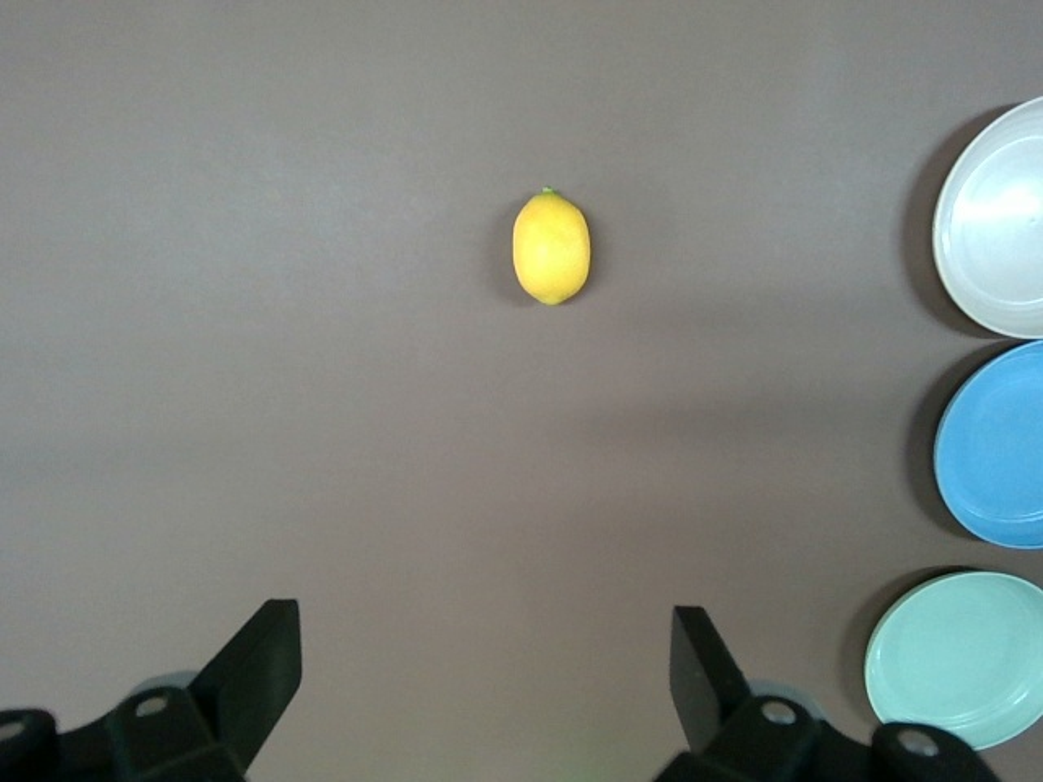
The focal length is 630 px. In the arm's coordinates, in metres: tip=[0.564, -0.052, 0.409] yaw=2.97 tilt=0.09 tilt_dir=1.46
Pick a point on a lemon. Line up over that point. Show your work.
Lemon: pixel (551, 237)
Going straight down, the gripper lands at: (512, 385)
Gap right in the image ≈ 0.034 m
Gap up in the image ≈ 0.126 m
Image right, in the arm's axes = (cos(yaw), sin(yaw)) = (cos(2.97), sin(2.97)) = (-0.985, 0.171)
Image up, in the arm's axes = (-sin(yaw), cos(yaw)) = (-0.171, -0.985)
Move = gap right · image right + gap up · image up = 0.034 · (-0.985, 0.171) + 0.126 · (-0.171, -0.985) = (-0.055, -0.118) m
New position = tip + move = (0.564, -0.052) + (-0.055, -0.118) = (0.509, -0.170) m
Distance to move = √((-0.055)² + (-0.118)²) = 0.130 m
Lined up already (within 0.02 m)? 0.130 ≥ 0.02, so no
